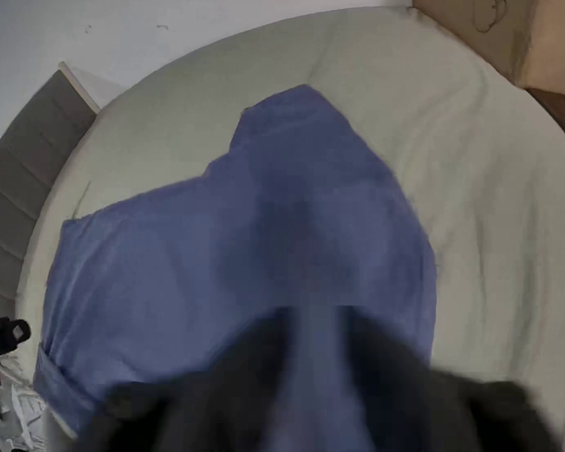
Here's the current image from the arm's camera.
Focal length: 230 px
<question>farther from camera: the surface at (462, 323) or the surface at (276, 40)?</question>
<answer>surface at (276, 40)</answer>
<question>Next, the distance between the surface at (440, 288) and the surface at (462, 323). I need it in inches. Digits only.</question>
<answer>1.3</answer>
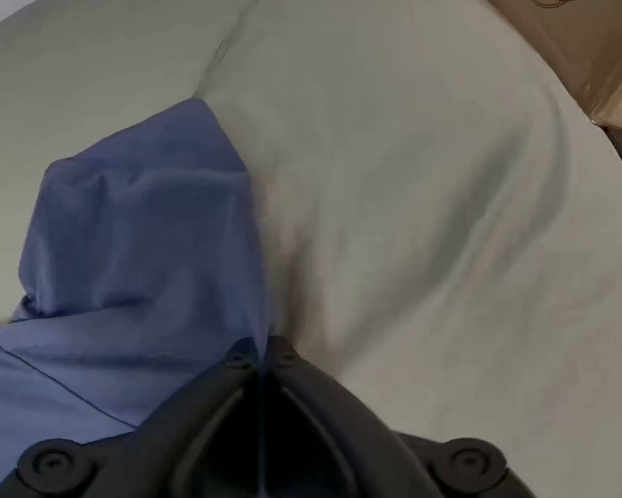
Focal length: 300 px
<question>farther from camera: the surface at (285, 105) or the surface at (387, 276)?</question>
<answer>surface at (285, 105)</answer>
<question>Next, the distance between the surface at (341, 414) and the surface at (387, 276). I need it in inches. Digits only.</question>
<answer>3.2</answer>
